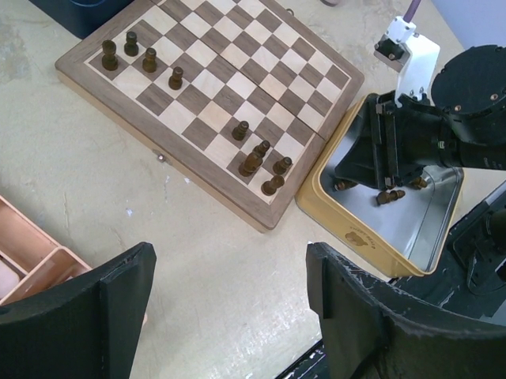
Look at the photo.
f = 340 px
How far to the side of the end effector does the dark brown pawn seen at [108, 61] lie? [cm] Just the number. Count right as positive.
-14

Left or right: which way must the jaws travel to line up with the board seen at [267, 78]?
right

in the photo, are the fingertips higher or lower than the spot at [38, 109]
lower

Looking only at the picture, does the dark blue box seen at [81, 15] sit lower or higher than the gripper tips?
higher

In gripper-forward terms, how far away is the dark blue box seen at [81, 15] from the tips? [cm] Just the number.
30

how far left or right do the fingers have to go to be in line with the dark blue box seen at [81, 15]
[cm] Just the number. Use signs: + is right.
-17

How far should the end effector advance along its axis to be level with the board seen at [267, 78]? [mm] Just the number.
319

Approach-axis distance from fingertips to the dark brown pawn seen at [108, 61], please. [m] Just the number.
0.26

